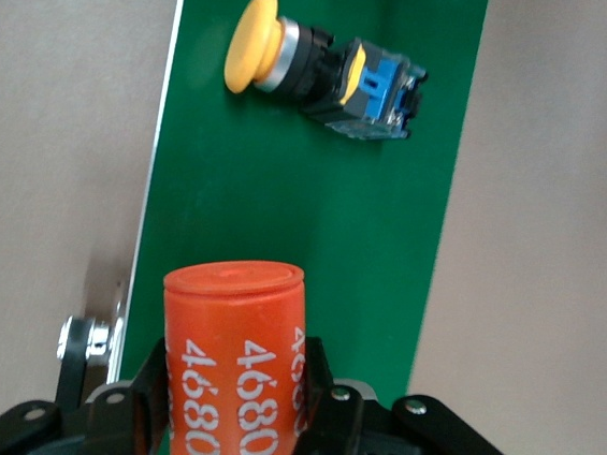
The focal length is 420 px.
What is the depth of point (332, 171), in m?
0.19
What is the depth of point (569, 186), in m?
0.34
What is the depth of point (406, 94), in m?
0.17
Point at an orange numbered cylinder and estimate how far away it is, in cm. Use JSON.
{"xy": [235, 326], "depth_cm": 11.6}
